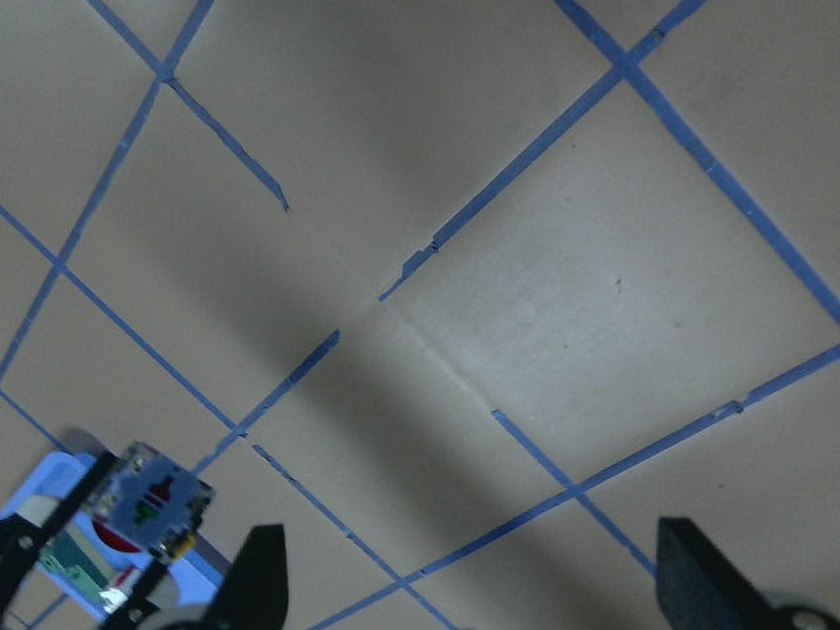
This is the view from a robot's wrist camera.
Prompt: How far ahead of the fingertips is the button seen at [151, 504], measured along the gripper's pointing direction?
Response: About 7 cm.

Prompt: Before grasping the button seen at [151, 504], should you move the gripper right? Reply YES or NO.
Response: NO

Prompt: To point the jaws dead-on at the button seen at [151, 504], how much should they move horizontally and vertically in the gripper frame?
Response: 12 cm left / 2 cm down.

